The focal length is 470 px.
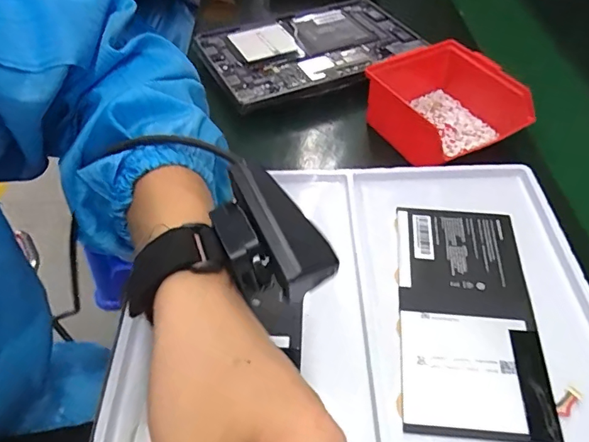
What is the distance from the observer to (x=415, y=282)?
1.110ft

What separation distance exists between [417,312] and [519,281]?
0.082 metres

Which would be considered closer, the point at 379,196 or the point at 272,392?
the point at 272,392

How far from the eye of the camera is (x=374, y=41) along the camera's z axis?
22.89 inches

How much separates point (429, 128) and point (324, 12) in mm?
325

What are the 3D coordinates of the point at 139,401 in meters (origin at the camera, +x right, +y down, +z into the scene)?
(-0.091, 0.107, 0.290)

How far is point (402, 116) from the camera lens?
43.2 centimetres

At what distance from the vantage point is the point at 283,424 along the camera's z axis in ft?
0.578

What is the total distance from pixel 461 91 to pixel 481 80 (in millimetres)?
30

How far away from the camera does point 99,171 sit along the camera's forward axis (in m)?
0.274

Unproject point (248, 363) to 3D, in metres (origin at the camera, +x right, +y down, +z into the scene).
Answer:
(-0.018, 0.057, 0.190)

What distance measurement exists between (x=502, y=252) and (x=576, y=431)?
130mm

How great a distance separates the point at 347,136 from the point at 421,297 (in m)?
0.228

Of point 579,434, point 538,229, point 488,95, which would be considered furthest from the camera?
point 488,95

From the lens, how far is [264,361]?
194 mm

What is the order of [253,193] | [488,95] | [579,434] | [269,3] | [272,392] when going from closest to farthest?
[272,392]
[253,193]
[579,434]
[488,95]
[269,3]

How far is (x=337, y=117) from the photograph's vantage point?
511 mm

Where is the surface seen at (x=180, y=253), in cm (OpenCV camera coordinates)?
(-5.1, 1.4, 21.5)

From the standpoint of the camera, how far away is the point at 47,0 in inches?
11.03

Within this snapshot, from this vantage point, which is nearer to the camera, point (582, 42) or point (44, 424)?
point (44, 424)

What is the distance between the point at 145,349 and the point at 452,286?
21.2 cm

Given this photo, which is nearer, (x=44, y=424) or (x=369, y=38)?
(x=44, y=424)

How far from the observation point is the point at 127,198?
271 millimetres
